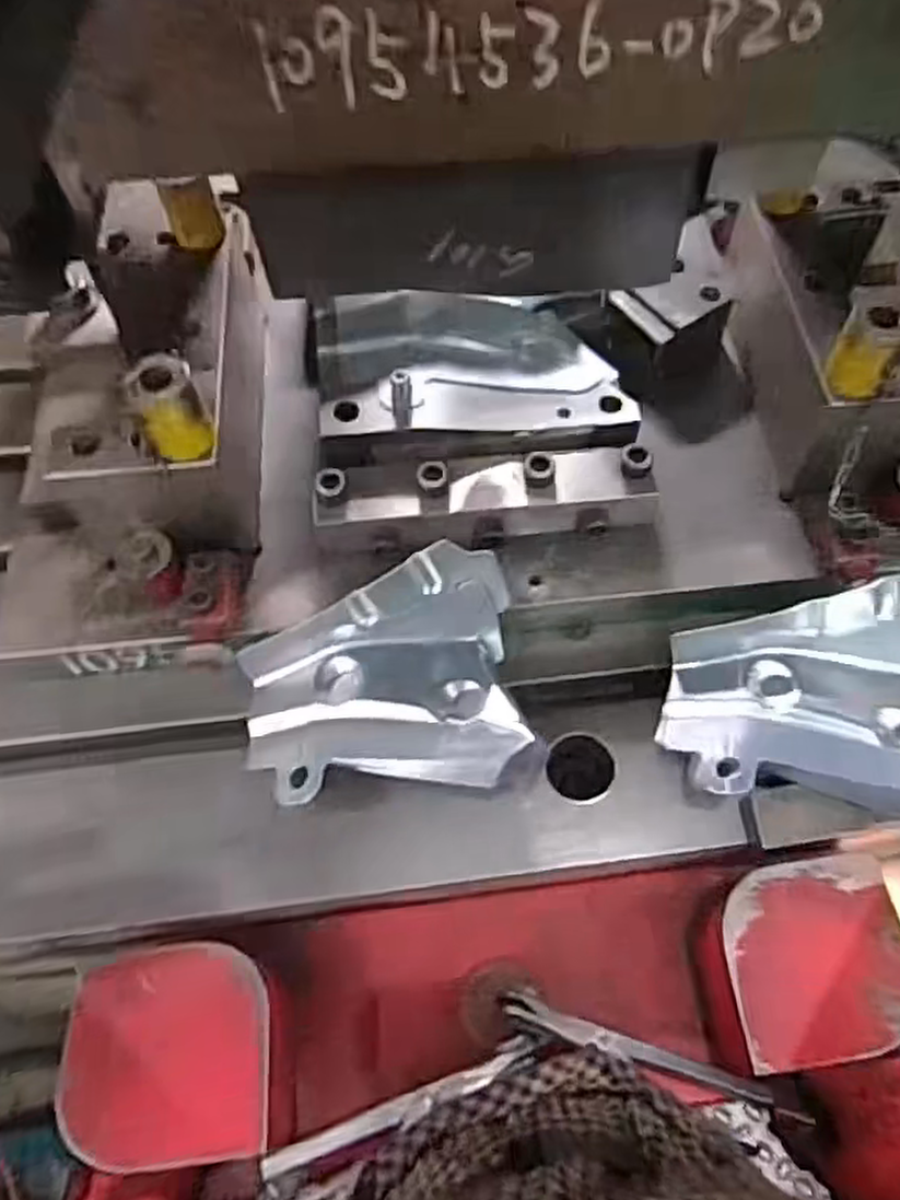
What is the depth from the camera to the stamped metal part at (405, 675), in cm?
56.9
